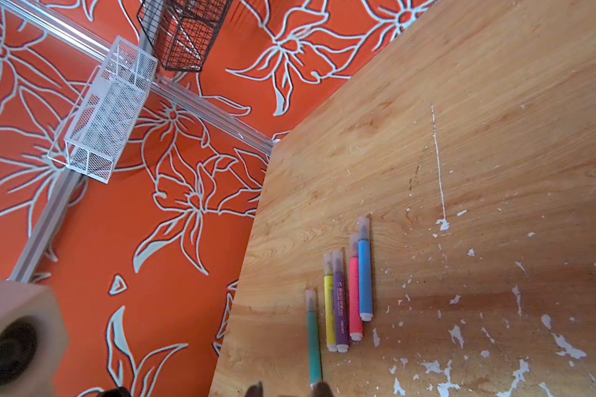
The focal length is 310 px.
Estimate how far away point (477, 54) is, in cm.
38.0
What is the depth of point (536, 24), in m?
0.324
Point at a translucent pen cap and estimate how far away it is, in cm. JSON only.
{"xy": [362, 221], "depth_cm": 44.0}
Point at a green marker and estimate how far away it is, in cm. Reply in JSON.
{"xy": [315, 372], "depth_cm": 41.5}
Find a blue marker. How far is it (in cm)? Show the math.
Location: (365, 283)
Edges: (364, 217), (366, 321)
Size in pixels = √((366 - 364)² + (321 - 217)²) = 104 px
Real size ≈ 13.6 cm
Depth = focal length · real size / size in pixels = 310 · 13.6 / 104 = 40.5 cm
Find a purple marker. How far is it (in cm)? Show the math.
Location: (341, 294)
Edges: (339, 249), (342, 352)
Size in pixels = √((342 - 339)² + (352 - 249)²) = 103 px
Real size ≈ 13.6 cm
Depth = focal length · real size / size in pixels = 310 · 13.6 / 103 = 40.9 cm
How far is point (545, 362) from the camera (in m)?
0.223
